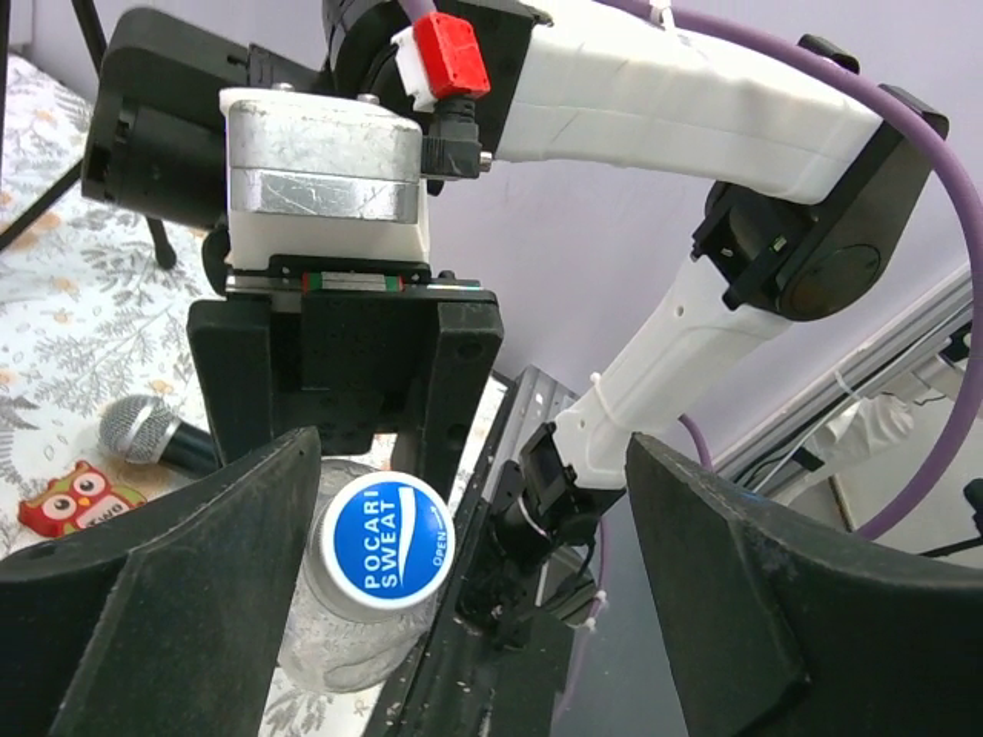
Prompt: If this image were rotated 180 degrees, which side of the microphone would the gripper be on, left or right?
Response: Left

Prompt: If a scanner swept across the photo starting from its right edge, which would it reach first, the cap at 384,533 or the microphone?
Response: The cap

